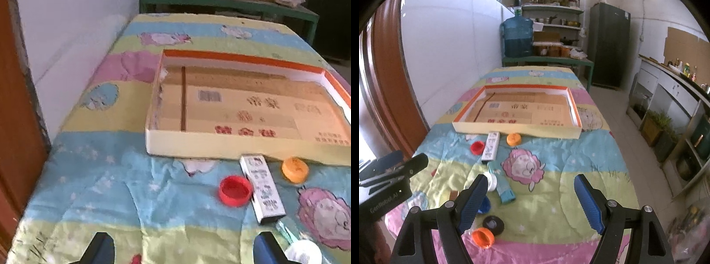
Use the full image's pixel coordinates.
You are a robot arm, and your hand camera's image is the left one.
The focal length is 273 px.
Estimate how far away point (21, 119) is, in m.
0.22
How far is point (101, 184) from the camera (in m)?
0.25
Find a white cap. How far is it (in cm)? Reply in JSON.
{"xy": [306, 253], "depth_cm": 19.2}
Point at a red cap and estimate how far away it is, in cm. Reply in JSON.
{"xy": [235, 191], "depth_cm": 25.3}
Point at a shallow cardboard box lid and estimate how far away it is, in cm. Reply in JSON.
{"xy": [258, 143], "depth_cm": 27.2}
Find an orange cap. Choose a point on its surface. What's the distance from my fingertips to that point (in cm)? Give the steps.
Where the fingertips would meet: pixel (184, 237), depth ≈ 13.1 cm
Orange cap: pixel (295, 168), depth ≈ 26.7 cm
Forward = object depth - fingertip depth = 26.7 - 13.1 = 13.6 cm
Right of the fingertips ≈ 11.5 cm
Down from the fingertips ≈ -3.2 cm
Total distance = √(forward² + right² + down²) = √(13.6² + 11.5² + (-3.2)²) = 18.1 cm
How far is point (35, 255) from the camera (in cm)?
19.2
